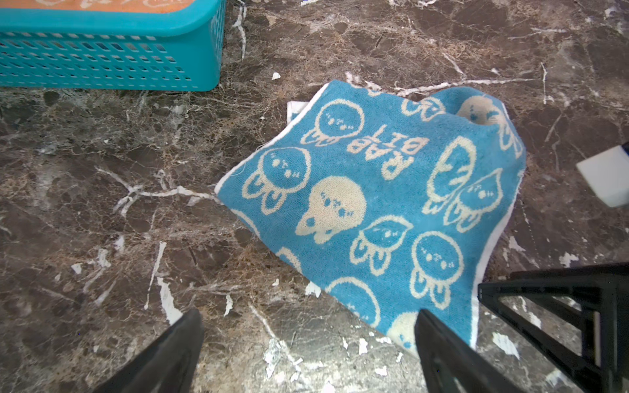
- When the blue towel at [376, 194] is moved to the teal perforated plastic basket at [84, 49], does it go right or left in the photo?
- Left.
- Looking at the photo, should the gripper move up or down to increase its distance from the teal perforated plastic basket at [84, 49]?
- Down.
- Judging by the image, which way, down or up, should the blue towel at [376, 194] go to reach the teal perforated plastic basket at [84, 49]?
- Up.
